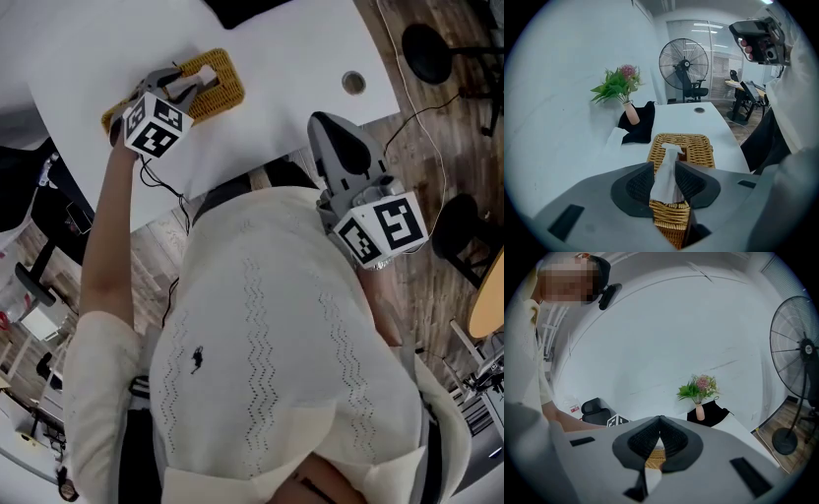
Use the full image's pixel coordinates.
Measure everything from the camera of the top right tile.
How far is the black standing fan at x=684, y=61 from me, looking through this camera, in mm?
850
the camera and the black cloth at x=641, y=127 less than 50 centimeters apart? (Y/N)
Y
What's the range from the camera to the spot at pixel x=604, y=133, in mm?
315
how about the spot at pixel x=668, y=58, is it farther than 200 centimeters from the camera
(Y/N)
N
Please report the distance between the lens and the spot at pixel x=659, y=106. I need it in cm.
53.0
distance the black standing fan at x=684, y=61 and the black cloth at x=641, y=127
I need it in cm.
113.7
